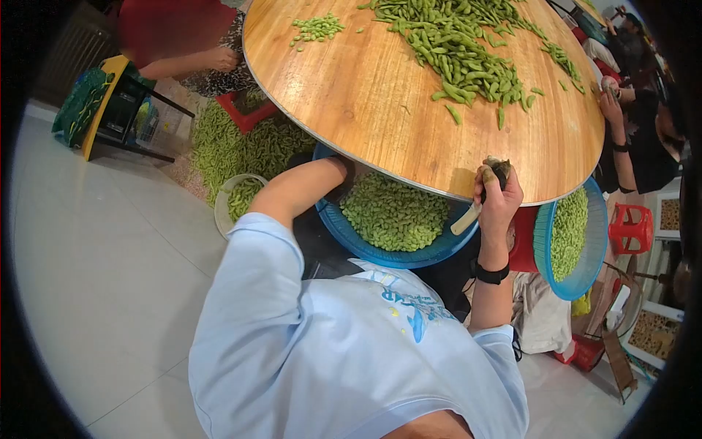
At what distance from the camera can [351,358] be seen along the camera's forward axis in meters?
0.159

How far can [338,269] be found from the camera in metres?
0.413

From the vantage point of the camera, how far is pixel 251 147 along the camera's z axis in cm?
104.6

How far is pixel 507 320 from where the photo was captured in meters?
0.310

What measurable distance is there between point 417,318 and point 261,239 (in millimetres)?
195

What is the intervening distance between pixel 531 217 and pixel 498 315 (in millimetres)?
496

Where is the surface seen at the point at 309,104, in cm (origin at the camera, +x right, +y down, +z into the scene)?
(-7.8, -18.8, 35.6)

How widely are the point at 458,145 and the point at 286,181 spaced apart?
28.3cm

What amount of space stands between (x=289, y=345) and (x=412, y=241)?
424mm

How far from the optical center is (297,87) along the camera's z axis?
35.9 centimetres

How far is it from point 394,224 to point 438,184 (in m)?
0.201

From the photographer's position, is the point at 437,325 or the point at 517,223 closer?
the point at 437,325

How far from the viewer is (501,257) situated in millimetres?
297

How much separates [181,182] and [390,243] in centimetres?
144.2

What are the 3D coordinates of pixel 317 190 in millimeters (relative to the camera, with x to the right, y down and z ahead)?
(-58, -33, 351)

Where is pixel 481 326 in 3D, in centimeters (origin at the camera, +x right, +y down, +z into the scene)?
(23.2, 21.1, 32.5)

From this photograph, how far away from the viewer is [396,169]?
346mm

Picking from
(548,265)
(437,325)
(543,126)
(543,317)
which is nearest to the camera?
(437,325)

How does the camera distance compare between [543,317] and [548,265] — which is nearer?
[548,265]

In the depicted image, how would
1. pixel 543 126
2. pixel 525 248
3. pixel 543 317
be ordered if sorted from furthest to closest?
pixel 543 317, pixel 525 248, pixel 543 126

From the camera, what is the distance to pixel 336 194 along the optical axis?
443 millimetres

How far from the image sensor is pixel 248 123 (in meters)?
1.039

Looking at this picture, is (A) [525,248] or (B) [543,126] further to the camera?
(A) [525,248]
